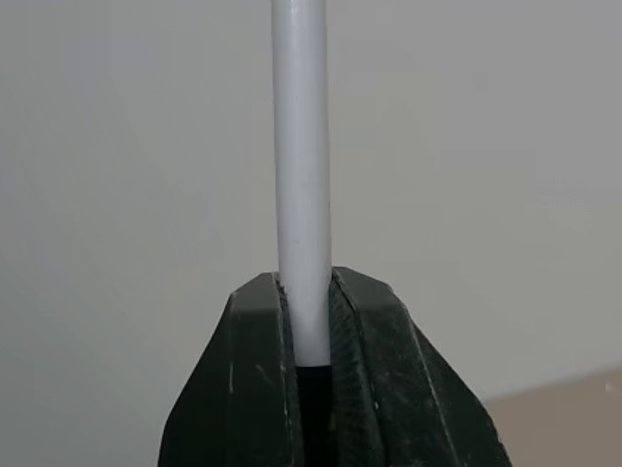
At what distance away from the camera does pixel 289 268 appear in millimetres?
90

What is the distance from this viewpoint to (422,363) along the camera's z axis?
7.0 cm

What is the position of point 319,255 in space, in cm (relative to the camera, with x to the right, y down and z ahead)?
(0.1, 0.3, 9.1)

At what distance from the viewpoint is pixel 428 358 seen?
0.070 meters

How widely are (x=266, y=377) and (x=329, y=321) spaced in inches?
0.91

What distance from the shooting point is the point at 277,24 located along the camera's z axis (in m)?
0.093

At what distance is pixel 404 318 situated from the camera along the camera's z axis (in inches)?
2.99

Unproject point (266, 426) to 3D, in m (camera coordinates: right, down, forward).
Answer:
(-0.005, 0.020, 0.061)

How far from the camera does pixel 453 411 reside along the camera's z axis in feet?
0.213

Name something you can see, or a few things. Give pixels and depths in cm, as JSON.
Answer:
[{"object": "white marker", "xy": [299, 133], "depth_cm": 9.2}]

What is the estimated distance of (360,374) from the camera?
0.068 metres

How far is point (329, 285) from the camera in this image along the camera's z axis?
90mm
